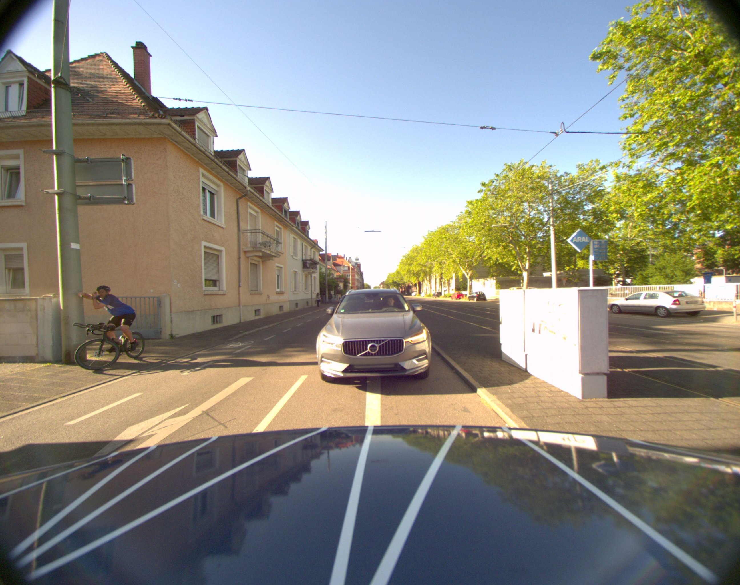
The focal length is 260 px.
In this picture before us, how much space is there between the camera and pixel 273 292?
18691mm

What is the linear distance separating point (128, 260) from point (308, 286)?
20.0m

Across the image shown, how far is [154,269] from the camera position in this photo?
922 cm

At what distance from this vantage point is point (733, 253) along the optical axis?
3507 centimetres

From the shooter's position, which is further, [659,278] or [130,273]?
[659,278]

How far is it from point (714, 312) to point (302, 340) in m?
22.0

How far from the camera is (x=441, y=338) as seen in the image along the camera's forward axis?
336 inches

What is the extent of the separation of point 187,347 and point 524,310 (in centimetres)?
984

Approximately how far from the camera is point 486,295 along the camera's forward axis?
3954 centimetres

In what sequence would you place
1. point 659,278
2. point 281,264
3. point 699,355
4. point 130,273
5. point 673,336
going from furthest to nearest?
1. point 659,278
2. point 281,264
3. point 130,273
4. point 673,336
5. point 699,355

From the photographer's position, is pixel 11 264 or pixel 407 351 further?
pixel 11 264

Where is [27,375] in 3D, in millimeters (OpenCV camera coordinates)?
(-7233, 1681, 5463)

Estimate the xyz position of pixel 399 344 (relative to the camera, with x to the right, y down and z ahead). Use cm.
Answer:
(42, 73, 387)

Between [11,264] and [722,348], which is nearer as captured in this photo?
[722,348]

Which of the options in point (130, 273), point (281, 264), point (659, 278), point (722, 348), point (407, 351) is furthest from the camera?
point (659, 278)

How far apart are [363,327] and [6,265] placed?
14.1 metres

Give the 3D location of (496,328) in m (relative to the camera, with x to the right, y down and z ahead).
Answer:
(4.96, 1.30, 10.31)

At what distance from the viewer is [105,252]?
30.2 feet

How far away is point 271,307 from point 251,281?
2.85m

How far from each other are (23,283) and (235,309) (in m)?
6.90

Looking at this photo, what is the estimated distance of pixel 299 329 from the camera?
1268 cm

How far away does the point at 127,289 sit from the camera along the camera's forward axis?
30.3ft

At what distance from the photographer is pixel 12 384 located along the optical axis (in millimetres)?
4956
